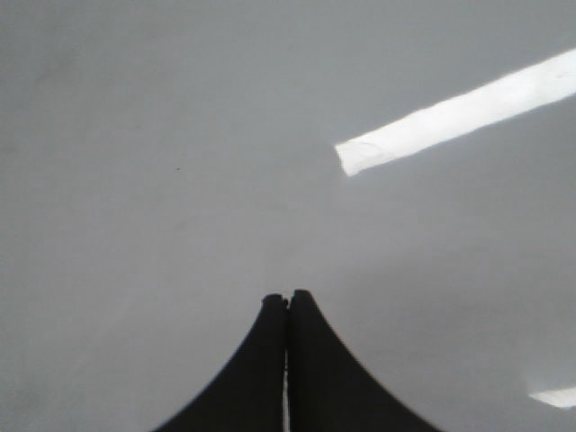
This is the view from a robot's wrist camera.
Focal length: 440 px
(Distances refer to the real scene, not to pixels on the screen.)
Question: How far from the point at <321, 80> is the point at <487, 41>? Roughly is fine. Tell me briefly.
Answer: approx 80 millimeters

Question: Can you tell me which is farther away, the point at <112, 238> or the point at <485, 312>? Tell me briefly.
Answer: The farther one is the point at <112, 238>.

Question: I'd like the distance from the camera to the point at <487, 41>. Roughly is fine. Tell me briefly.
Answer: Somewhere near 203 millimeters.

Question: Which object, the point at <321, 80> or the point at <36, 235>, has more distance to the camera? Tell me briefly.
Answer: My answer is the point at <36, 235>.

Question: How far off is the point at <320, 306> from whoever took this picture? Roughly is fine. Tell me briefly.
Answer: The camera is 211 millimeters from the point at <320, 306>.

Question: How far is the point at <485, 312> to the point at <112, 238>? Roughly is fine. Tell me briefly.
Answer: roughly 211 millimeters

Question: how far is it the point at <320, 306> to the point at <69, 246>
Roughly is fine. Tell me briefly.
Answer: 176 millimeters

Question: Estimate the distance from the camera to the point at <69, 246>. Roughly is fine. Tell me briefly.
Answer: 286 millimeters, roughly.

